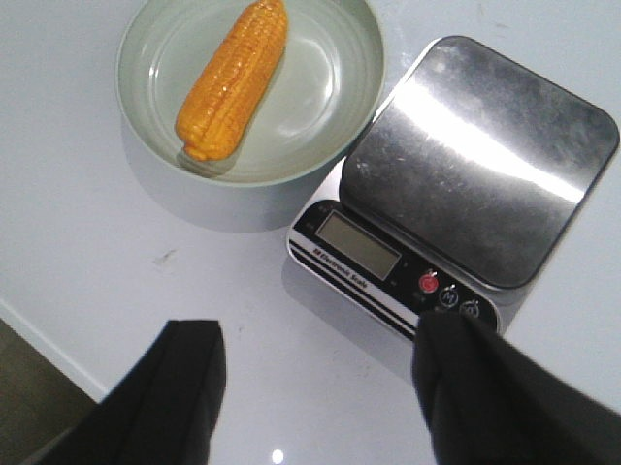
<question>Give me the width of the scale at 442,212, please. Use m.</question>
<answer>0.138</answer>
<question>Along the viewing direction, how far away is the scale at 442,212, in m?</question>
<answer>0.301</answer>
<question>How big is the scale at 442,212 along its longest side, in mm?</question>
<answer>196</answer>
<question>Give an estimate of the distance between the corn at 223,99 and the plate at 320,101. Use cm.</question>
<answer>7.9</answer>
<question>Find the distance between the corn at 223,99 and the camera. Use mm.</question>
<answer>324</answer>
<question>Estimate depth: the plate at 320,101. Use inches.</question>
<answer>14.4</answer>
